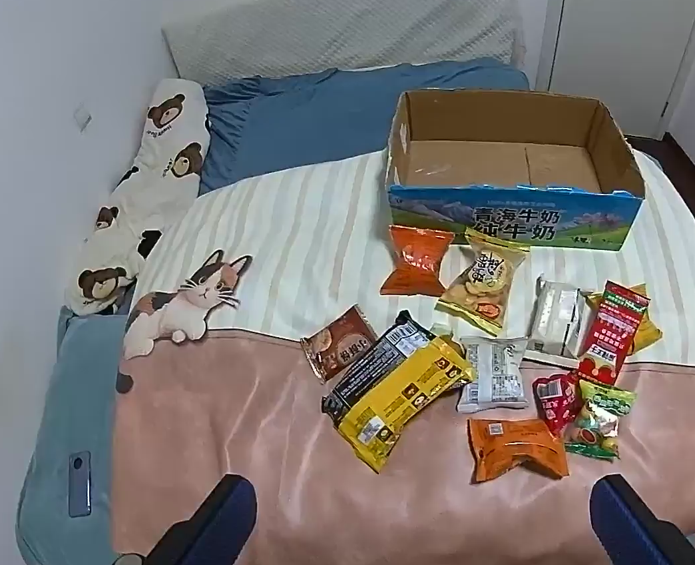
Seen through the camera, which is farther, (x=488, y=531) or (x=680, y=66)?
(x=680, y=66)

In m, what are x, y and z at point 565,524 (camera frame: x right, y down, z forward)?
(0.221, 0.247, 0.325)

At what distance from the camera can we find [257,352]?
485mm

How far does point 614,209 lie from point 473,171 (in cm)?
23.5

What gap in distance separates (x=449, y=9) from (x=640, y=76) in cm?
96.1

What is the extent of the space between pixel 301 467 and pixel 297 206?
374 mm

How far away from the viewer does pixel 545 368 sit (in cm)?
41.9

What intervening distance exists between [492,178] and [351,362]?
1.151ft

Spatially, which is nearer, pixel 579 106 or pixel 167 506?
pixel 167 506

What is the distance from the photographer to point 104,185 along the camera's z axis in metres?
1.185

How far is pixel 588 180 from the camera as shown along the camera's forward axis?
54.6 centimetres

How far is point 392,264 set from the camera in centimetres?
52.3

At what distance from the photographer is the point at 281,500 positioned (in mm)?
397

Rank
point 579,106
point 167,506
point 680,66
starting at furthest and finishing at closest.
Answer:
point 680,66, point 579,106, point 167,506

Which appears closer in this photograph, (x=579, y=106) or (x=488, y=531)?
(x=488, y=531)

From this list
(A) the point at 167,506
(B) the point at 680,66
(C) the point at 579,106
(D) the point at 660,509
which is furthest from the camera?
(B) the point at 680,66

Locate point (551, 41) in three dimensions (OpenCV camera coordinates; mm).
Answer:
(804, -1103, 1408)

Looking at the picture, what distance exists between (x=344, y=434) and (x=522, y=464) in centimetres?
19.4

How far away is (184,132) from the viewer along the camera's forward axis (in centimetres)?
133.7

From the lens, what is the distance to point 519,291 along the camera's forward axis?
0.471 m

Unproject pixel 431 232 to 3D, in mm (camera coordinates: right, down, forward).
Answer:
(102, -63, 504)

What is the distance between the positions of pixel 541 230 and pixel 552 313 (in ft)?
0.366

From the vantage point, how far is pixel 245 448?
42.6cm
